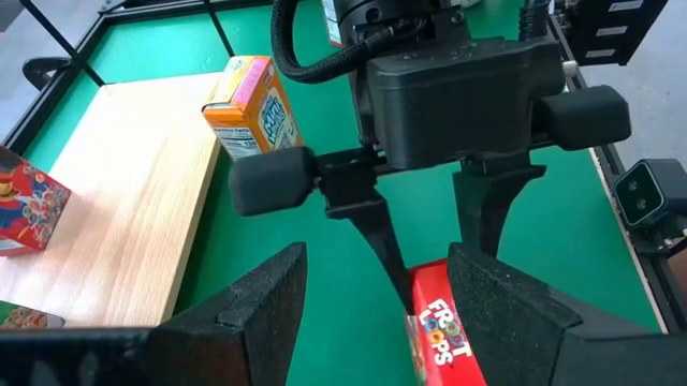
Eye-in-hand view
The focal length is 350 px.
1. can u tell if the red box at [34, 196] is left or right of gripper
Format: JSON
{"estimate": "left"}
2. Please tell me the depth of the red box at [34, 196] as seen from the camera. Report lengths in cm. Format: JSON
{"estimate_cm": 32.8}
